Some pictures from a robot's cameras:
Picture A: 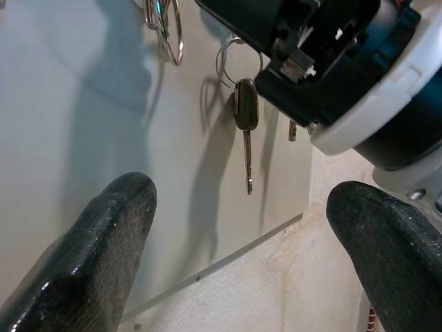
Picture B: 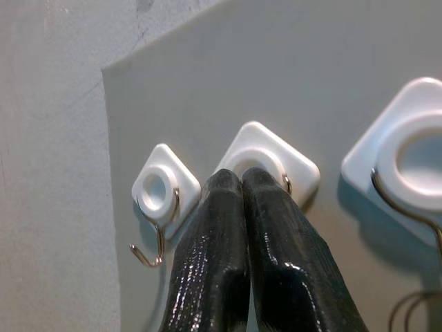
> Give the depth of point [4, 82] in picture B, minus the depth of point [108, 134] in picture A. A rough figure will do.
0.20m.
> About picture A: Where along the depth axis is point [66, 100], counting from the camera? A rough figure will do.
0.12m.
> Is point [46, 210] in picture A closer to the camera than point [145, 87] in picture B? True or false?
True.
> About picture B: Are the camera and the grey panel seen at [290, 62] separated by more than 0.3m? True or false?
False.
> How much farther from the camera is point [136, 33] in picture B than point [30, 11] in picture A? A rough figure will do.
0.09m.
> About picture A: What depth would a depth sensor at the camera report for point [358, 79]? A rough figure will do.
0.09m.
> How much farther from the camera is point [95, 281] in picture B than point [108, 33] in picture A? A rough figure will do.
0.09m.
